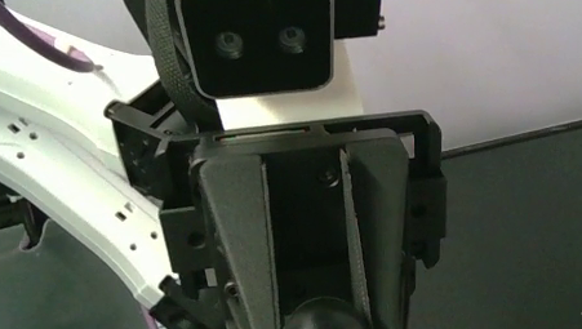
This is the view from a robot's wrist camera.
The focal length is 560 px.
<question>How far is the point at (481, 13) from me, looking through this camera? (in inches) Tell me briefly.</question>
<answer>In this image, the depth of the point at (481, 13) is roughly 27.0 inches.</answer>
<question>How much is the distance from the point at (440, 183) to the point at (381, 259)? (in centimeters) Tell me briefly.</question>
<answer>The estimated distance from the point at (381, 259) to the point at (440, 183) is 5.2 centimeters.</answer>
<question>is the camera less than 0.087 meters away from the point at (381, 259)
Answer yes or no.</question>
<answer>No</answer>
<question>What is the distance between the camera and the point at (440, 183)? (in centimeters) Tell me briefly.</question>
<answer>The camera is separated from the point at (440, 183) by 19.8 centimeters.</answer>
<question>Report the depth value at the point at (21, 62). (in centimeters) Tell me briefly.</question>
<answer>In this image, the depth of the point at (21, 62) is roughly 39.0 centimeters.</answer>
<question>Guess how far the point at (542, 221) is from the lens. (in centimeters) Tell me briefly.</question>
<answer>The camera is separated from the point at (542, 221) by 62.1 centimeters.</answer>
